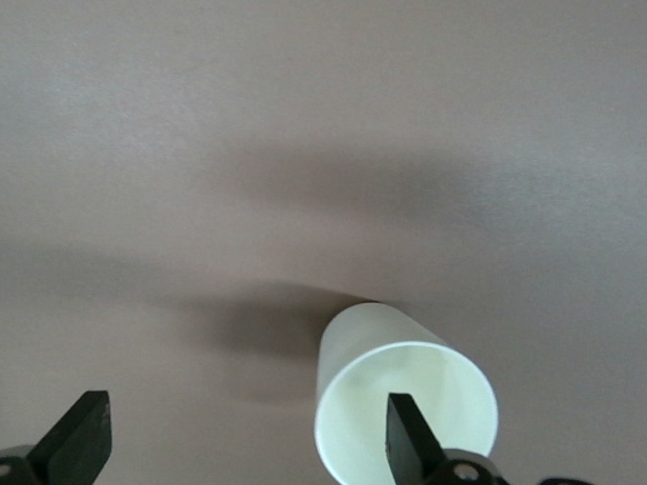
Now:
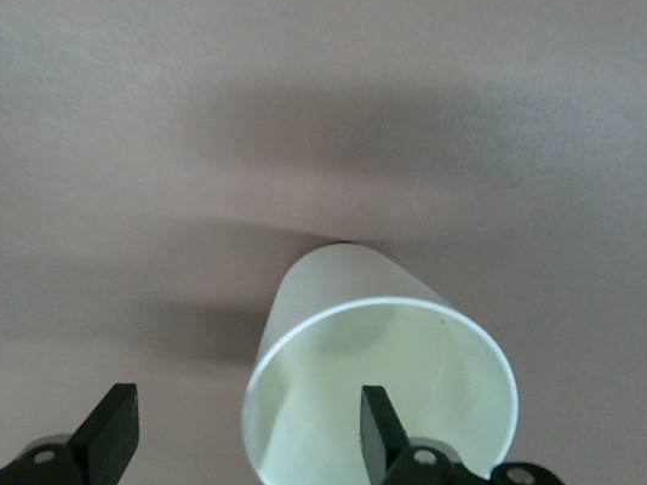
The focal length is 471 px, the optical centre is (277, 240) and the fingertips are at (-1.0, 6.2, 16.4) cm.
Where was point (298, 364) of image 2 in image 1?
[338, 395]
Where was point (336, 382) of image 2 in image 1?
[366, 406]
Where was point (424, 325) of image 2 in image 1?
[433, 365]
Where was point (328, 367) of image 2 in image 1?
[359, 395]
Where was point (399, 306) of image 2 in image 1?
[415, 348]
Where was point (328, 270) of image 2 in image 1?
[361, 323]
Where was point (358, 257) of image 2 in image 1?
[380, 312]
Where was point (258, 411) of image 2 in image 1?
[322, 432]
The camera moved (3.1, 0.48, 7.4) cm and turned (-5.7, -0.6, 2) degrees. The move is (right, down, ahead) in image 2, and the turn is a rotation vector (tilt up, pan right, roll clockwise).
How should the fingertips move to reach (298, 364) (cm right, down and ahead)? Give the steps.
Match in image 1: (338, 395)
Lens distortion: small
Without the rotation = (338, 395) rotated by (5.7, 0.6, -2) degrees = (346, 343)
Disparity in x = 346 - 298 = 48 px
Pixels from centre = 346 - 277 = 69 px
Depth = (focal length * move right - pixels from centre * move ahead) / disparity = (471 * 3.1 - 69 * 7.4) / 48 = (1460.1 - 510.6) / 48 = 949.5 / 48 = 19.8 cm
Right of the camera = (x - centre x) * depth / focal length = (298 - 277) * 19.8 / 471 = 0.9 cm
Down from the camera = (y - centre y) * depth / focal length = (364 - 240) * 19.8 / 471 = 5.2 cm
From the fingertips = (right, down, depth) - fingertips = (0.9, 5.2, 19.8) - (-1.0, 6.2, 16.4) = (1.9, -1.0, 3.4) cm
Between the fingers? no
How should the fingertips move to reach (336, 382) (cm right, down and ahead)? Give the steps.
Match in image 1: (366, 406)
Lens distortion: small
Without the rotation = (366, 406) rotated by (5.7, 0.6, -2) degrees = (373, 352)
Disparity in x = 373 - 336 = 37 px
Pixels from centre = 373 - 277 = 96 px
Depth = (focal length * move right - pixels from centre * move ahead) / disparity = (471 * 3.1 - 96 * 7.4) / 37 = (1460.1 - 710.4) / 37 = 749.7 / 37 = 20.3 cm
Right of the camera = (x - centre x) * depth / focal length = (336 - 277) * 20.3 / 471 = 2.5 cm
Down from the camera = (y - centre y) * depth / focal length = (382 - 240) * 20.3 / 471 = 6.1 cm
From the fingertips = (right, down, depth) - fingertips = (2.5, 6.1, 20.3) - (-1.0, 6.2, 16.4) = (3.5, -0.1, 3.9) cm
Between the fingers? no
